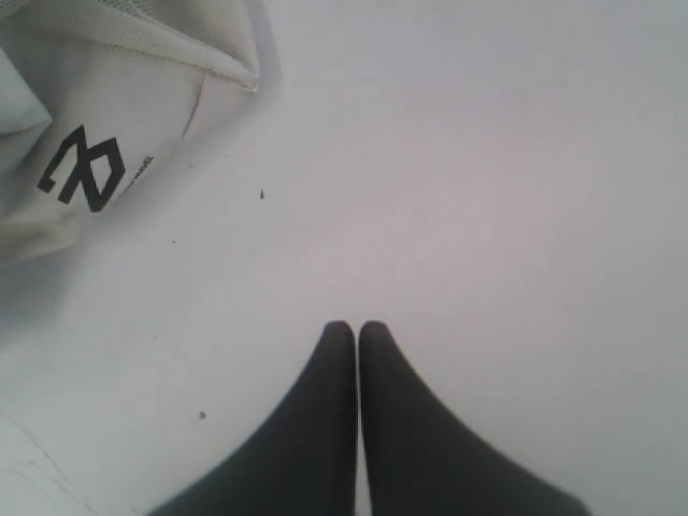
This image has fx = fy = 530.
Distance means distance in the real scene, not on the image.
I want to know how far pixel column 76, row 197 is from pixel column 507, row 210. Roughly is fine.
9 in

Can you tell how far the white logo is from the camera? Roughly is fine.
white logo not found

